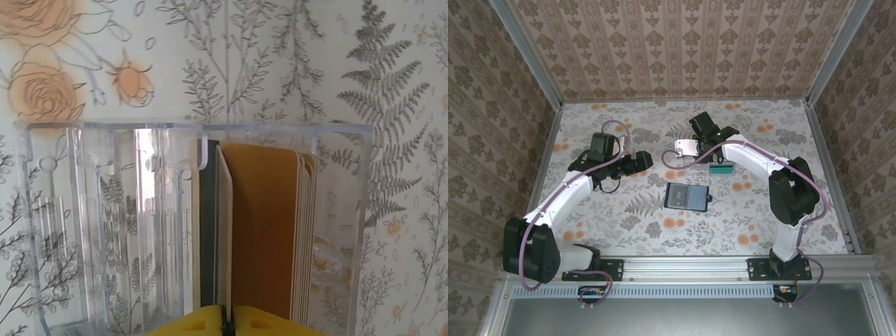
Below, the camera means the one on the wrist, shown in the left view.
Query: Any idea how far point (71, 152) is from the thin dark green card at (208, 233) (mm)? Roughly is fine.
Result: I'd say 82 millimeters.
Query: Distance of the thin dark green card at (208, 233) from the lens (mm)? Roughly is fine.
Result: 121 millimeters.
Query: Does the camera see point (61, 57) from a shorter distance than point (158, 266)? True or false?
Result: True
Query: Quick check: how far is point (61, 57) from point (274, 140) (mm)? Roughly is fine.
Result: I'd say 119 millimeters.
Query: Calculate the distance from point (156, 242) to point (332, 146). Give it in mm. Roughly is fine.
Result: Straight line: 128 millimeters.
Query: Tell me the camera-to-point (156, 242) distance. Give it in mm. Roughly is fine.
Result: Roughly 188 millimeters.
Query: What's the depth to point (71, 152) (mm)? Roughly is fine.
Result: Roughly 163 millimeters.
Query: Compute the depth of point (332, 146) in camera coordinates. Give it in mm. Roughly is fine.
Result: Around 236 millimeters.
